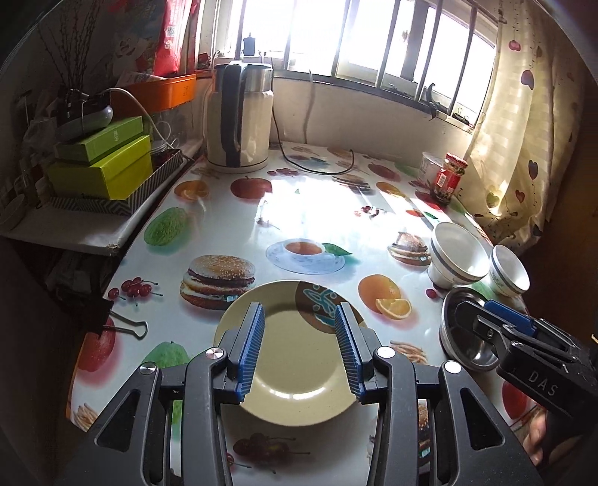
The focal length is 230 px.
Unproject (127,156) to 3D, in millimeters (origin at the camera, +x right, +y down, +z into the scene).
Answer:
(-319, -176, 316)

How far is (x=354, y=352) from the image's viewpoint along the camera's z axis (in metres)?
0.077

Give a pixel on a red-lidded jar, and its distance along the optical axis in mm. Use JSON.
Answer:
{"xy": [448, 175], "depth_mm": 457}

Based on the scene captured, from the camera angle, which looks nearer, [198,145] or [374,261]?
[374,261]

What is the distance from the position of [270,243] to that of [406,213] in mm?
300

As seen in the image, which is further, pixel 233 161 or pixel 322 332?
pixel 233 161

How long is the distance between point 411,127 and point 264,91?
0.490 meters

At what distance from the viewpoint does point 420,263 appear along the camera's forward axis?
1.116 ft

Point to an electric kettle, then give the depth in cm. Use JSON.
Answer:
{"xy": [239, 119], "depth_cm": 34.6}

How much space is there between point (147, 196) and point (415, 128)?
765mm

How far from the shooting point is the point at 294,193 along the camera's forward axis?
424mm

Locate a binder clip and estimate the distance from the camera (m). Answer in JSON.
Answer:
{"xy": [126, 329], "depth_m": 0.198}

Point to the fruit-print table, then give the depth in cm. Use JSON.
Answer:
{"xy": [321, 209], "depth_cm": 40.2}

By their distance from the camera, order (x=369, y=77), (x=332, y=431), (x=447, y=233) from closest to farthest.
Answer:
(x=332, y=431) → (x=447, y=233) → (x=369, y=77)

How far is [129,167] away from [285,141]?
44.9 centimetres

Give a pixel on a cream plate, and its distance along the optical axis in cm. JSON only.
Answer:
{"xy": [299, 378], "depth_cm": 19.0}

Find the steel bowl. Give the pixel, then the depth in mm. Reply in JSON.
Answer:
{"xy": [458, 354], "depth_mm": 192}

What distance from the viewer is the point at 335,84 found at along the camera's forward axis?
0.522 m

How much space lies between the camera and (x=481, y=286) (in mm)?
319

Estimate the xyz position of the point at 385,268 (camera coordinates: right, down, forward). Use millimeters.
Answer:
(131, 26, 322)

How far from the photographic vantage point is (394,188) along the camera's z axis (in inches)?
20.55

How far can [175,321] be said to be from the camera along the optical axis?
0.222m

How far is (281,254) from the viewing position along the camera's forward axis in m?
0.313
